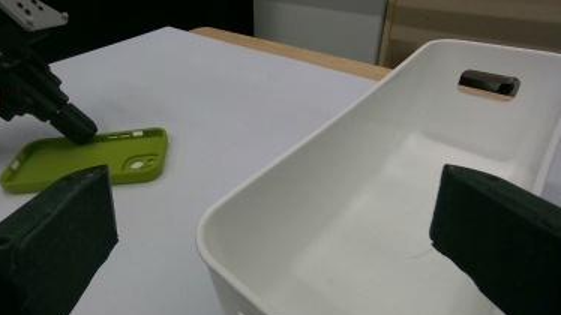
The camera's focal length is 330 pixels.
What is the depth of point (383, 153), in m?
0.278
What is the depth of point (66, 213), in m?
0.069
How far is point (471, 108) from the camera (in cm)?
27.6
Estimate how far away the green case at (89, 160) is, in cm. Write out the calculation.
Real size ≈ 15.7 cm
Edge pixels: (7, 169), (165, 153)
Size in the image = √((165 - 7)² + (169 - 153)²) = 159 px
Depth = focal length × real size / size in the image = 330 × 15.7 / 159 = 32.6 cm
